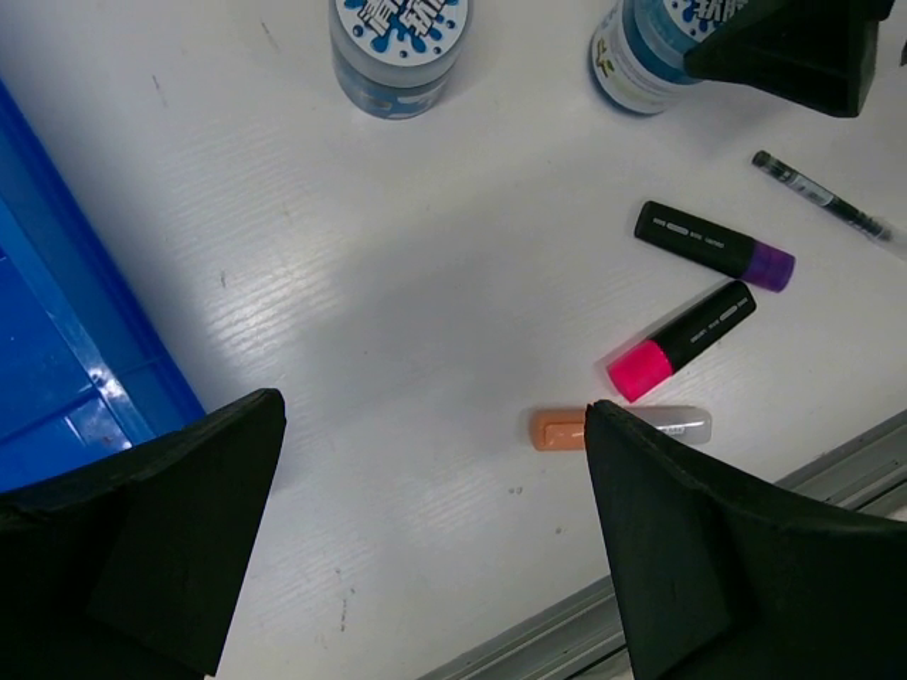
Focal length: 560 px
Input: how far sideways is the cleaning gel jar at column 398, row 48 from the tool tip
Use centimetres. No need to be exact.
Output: Left by 2 cm
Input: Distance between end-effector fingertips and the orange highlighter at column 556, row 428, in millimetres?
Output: Approximately 197 mm
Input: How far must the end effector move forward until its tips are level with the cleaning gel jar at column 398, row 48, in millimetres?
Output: Approximately 172 mm
